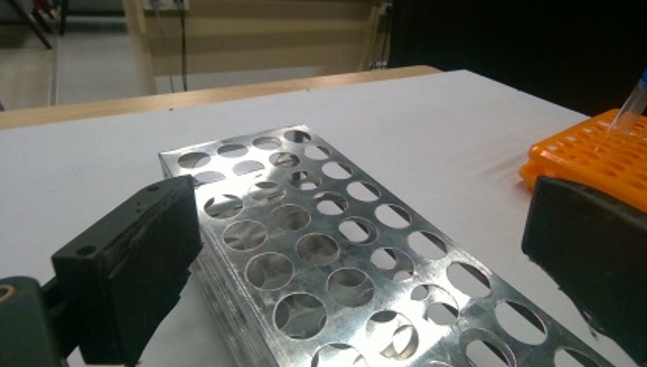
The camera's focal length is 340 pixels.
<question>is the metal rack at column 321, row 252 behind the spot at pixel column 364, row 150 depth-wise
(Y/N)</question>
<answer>N</answer>
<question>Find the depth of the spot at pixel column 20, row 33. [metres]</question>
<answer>Maybe 2.976 metres.</answer>
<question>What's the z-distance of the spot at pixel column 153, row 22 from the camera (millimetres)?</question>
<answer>It's about 1354 millimetres away.</answer>
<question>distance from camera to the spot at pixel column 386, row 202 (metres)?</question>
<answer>Estimated at 0.183 metres.</answer>
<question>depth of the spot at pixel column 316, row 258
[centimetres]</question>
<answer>14.5 centimetres.</answer>
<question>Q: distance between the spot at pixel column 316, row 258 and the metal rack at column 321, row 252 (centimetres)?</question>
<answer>Approximately 0.5 centimetres.</answer>
